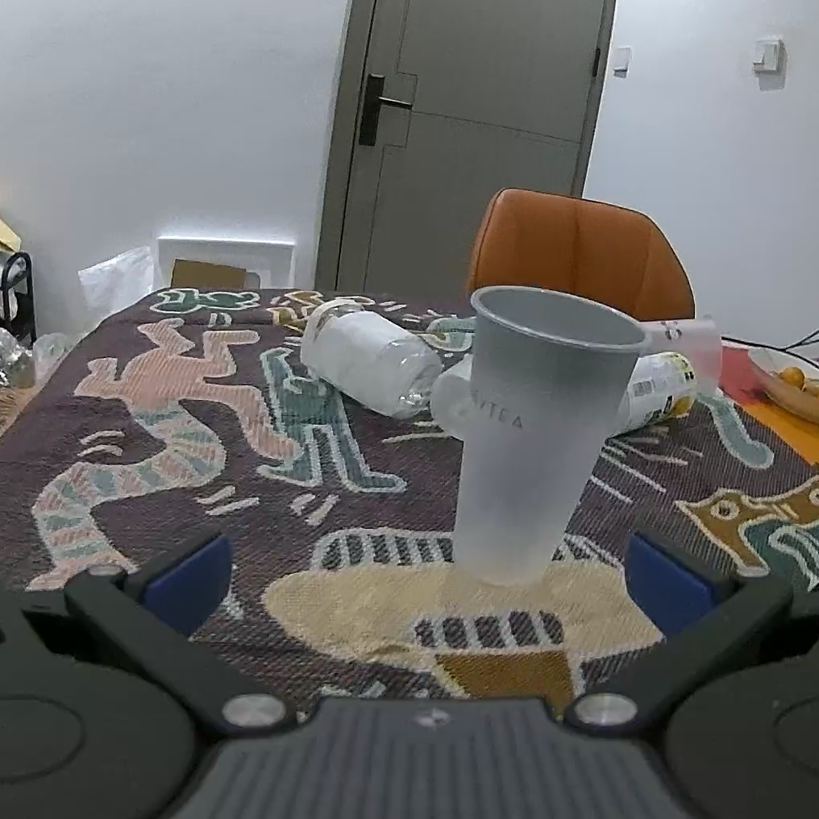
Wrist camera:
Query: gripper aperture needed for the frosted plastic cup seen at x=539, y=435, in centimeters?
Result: Approximately 6.7 centimeters.
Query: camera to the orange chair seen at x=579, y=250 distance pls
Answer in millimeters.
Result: Approximately 1079 millimeters.
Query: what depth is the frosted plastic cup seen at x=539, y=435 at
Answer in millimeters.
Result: Approximately 260 millimeters.
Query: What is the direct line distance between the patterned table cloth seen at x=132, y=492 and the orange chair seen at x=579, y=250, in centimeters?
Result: Approximately 94.2 centimeters.
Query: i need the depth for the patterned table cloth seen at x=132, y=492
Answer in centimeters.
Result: Approximately 32.5 centimeters.
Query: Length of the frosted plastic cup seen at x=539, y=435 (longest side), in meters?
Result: Approximately 0.151 meters.
